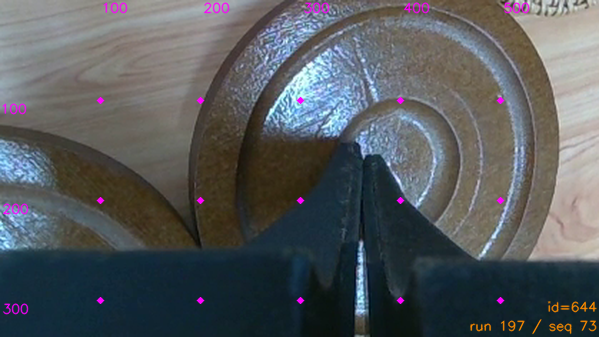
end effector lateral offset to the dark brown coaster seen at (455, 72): 2.6 cm to the right.
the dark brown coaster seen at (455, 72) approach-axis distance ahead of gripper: 2.2 cm.
